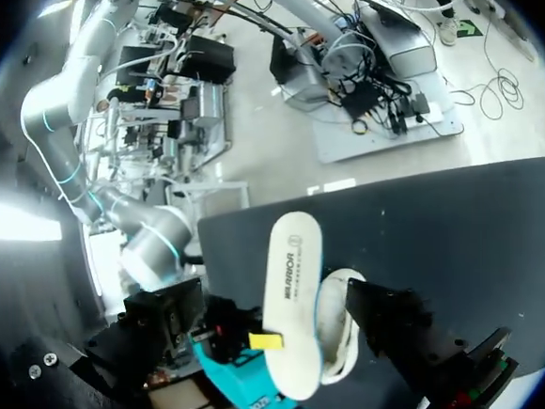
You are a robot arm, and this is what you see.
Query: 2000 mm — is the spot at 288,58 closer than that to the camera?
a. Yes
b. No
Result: a
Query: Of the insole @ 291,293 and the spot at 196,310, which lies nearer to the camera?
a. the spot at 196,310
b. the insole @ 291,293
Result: a
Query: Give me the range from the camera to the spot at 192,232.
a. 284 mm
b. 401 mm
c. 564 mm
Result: b
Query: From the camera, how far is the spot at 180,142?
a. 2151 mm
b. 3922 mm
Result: a
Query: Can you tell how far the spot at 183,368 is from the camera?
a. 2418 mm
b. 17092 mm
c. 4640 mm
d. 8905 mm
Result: a
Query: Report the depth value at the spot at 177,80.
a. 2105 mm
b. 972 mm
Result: a
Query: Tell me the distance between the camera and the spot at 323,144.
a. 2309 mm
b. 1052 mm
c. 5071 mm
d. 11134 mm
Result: b
